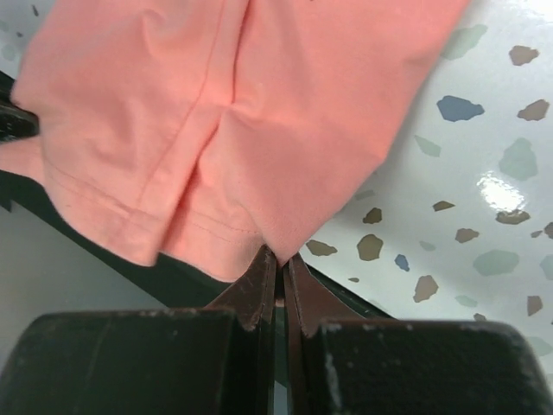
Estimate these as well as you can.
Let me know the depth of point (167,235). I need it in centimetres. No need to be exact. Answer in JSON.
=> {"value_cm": 17}
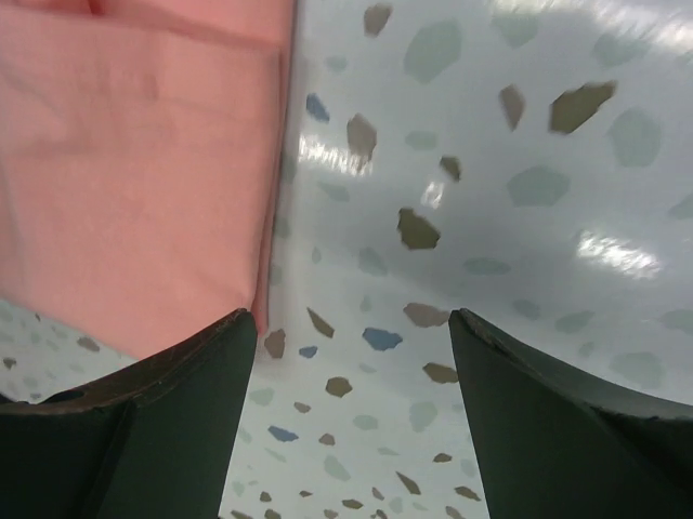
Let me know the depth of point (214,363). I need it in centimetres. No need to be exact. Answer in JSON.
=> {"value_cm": 11}
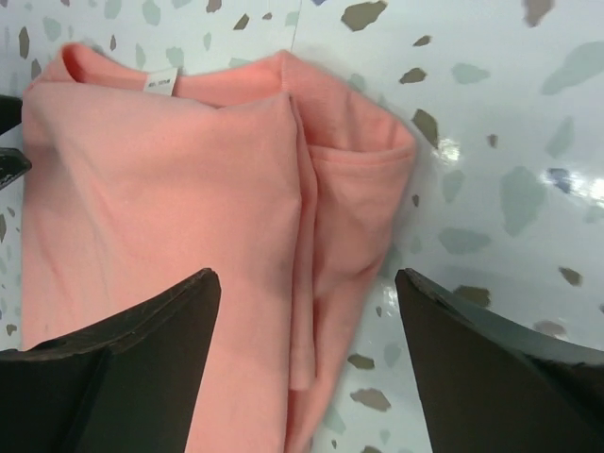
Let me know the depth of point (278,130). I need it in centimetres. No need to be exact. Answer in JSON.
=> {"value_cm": 15}
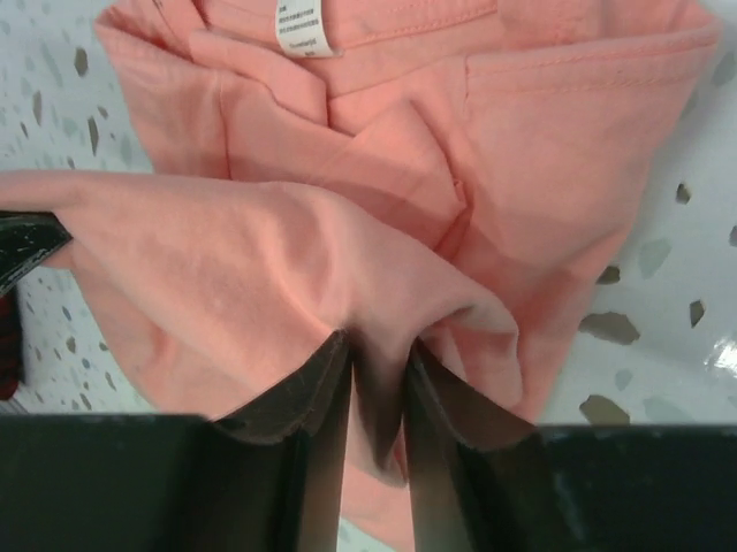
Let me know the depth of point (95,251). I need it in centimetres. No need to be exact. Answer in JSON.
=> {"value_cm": 17}
